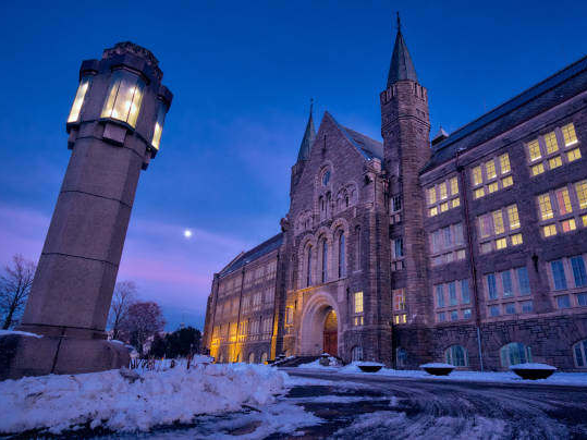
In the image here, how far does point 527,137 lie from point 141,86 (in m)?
21.1

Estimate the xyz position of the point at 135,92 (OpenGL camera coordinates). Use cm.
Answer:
(-379, 307, -852)

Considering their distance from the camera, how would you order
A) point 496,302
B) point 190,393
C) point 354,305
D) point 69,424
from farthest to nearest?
point 354,305 > point 496,302 > point 190,393 > point 69,424

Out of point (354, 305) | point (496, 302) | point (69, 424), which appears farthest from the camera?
point (354, 305)

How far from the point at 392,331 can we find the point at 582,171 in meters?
14.8

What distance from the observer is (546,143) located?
19.7 metres

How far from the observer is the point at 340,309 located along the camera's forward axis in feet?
95.0

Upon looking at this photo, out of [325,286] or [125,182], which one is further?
[325,286]

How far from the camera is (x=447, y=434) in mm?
4527

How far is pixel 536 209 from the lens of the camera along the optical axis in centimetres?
1921

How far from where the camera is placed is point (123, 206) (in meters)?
8.06

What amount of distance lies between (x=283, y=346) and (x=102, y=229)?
29.6m

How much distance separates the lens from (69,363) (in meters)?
6.33

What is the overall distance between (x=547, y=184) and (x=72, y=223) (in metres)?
21.7

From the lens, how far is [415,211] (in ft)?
86.8

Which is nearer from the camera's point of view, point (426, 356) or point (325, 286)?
point (426, 356)

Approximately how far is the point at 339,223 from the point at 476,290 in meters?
13.1

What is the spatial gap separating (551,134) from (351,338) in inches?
726

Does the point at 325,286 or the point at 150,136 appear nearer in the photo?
the point at 150,136

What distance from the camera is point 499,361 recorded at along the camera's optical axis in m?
19.2

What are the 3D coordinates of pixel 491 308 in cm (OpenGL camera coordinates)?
(1143, -512, -2028)

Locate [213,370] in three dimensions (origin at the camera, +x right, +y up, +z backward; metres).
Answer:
(-1.59, -3.02, -7.08)

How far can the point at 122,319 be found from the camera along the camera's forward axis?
177 ft
